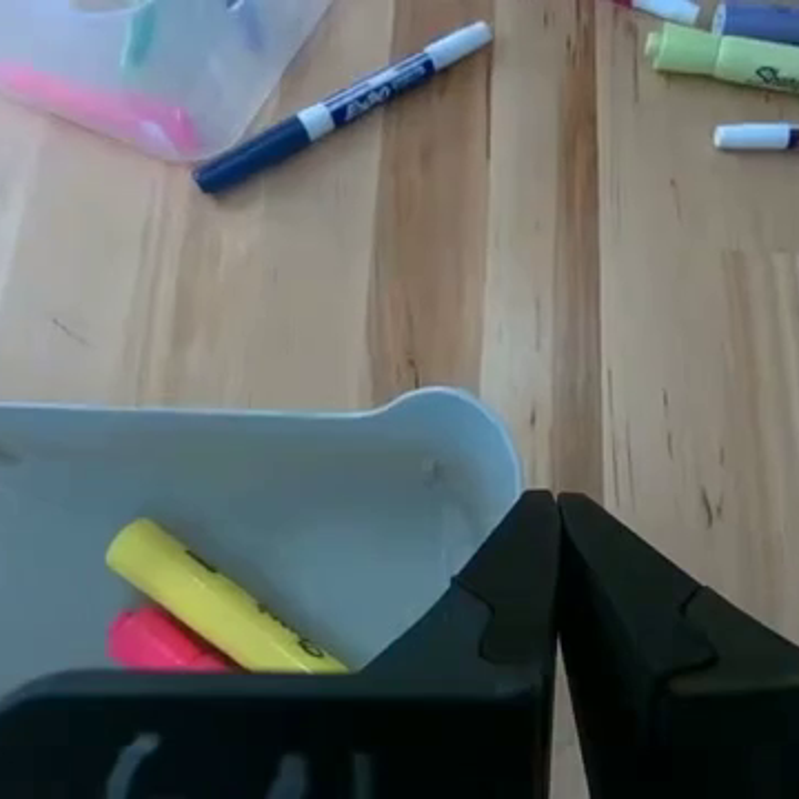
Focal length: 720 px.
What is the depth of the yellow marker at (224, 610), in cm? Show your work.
Real size ≈ 1.7 cm
Edges: (204, 638), (240, 590)
Size in pixels = √((240 − 204)² + (638 − 590)²) = 60 px
Distance from the camera = focal length × real size ÷ size in pixels = 720 × 1.7 ÷ 60 = 20.4 cm
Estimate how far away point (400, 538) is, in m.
0.238
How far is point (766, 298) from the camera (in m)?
0.276
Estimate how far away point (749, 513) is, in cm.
25.0
